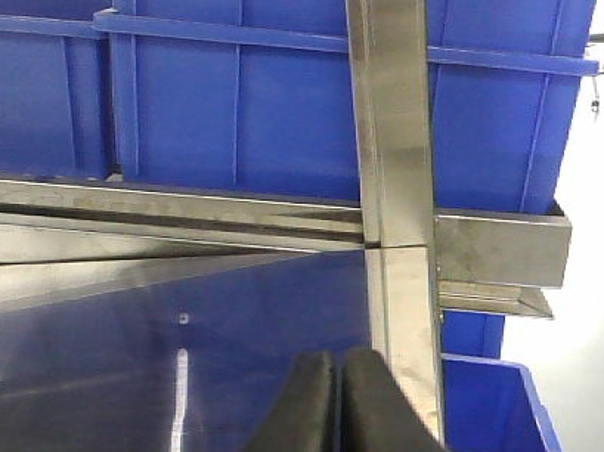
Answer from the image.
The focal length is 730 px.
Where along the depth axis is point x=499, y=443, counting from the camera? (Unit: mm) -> 1323
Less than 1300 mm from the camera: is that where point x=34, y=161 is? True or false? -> True
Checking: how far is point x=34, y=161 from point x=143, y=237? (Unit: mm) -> 206
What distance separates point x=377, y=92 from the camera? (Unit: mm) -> 610
